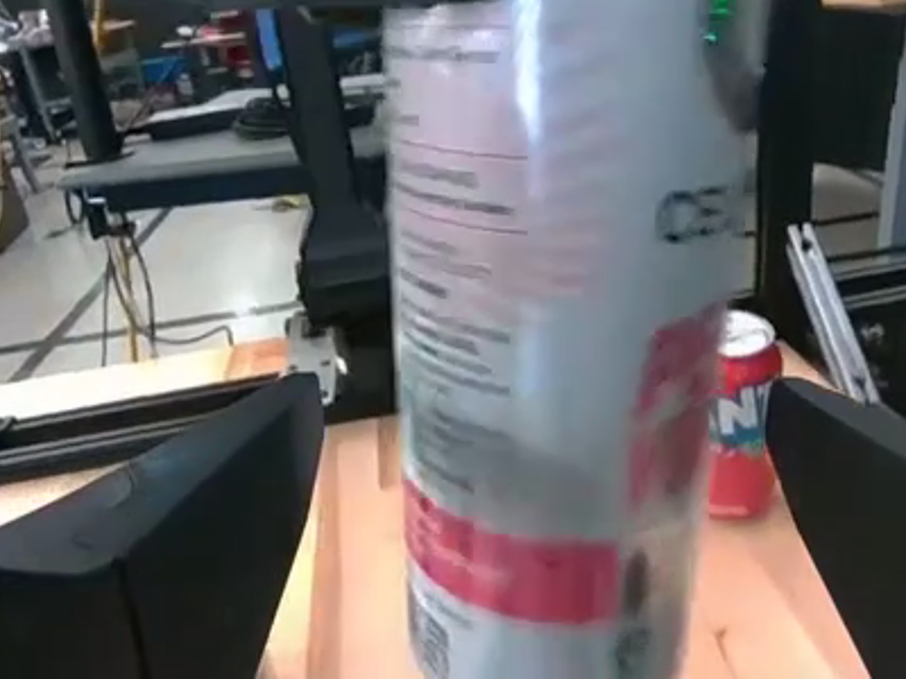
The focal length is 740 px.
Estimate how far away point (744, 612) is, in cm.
40.1
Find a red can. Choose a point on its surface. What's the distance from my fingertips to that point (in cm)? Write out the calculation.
Where the fingertips would meet: pixel (547, 406), depth ≈ 11.0 cm
Red can: pixel (741, 474), depth ≈ 44.2 cm
Forward = object depth − fingertip depth = 44.2 − 11.0 = 33.2 cm
Right of the fingertips ≈ 14.8 cm
Down from the fingertips ≈ 10.0 cm
Total distance = √(forward² + right² + down²) = √(33.2² + 14.8² + 10.0²) = 37.7 cm
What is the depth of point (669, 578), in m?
0.12
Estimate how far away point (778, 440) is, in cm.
10.4
